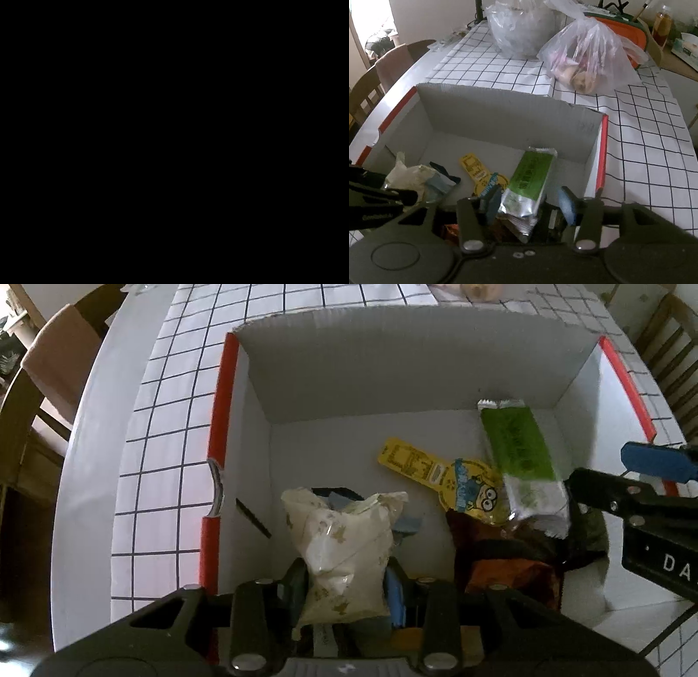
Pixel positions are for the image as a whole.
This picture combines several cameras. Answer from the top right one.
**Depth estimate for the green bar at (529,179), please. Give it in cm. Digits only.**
23.2

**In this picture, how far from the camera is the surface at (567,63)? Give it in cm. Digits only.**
35.8

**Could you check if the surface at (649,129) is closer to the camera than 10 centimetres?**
no

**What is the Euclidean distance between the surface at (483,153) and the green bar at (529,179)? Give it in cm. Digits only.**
10.1

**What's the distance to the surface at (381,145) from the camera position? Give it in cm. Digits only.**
20.5

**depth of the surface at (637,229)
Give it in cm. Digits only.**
5.8

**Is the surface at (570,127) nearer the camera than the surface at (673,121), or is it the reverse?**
surface at (570,127)

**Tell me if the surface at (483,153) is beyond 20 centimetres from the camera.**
yes

